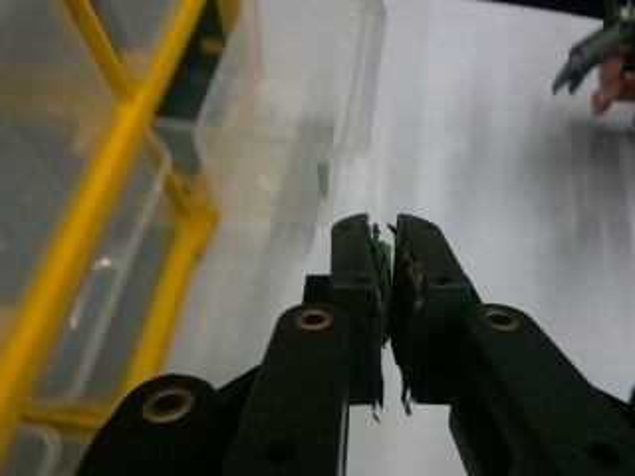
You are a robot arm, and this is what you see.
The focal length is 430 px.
how far between the surface at (564, 278) and the surface at (40, 169)
Report lengths in cm. Answer in a sentence.
Answer:
The distance from the surface at (564, 278) to the surface at (40, 169) is 29 centimetres.
If I'm looking through this camera, how far away is the surface at (191, 233)? Report lengths in cm. Answer in a sentence.
Answer:
The distance between the camera and the surface at (191, 233) comes out to 26 centimetres.
For this photo, is the surface at (564, 278) or the surface at (562, 34) closer to the camera? Answer in a sentence.
Answer:
Between the surface at (564, 278) and the surface at (562, 34), the one that comes first in depth is the surface at (564, 278).
distance from camera to the surface at (542, 306)? Report lengths in cm. Answer in a sentence.
Answer:
Looking through the camera, the surface at (542, 306) is about 27 centimetres away.
So which is further, the surface at (40, 169) or the surface at (522, 286)? Answer in a sentence.
Answer:
Measured from the camera, the farther of the surface at (40, 169) and the surface at (522, 286) is the surface at (522, 286).
i need the depth for the surface at (612, 320)
Report lengths in cm. Answer in a sentence.
Answer:
The z-distance from the camera to the surface at (612, 320) is 26 centimetres.
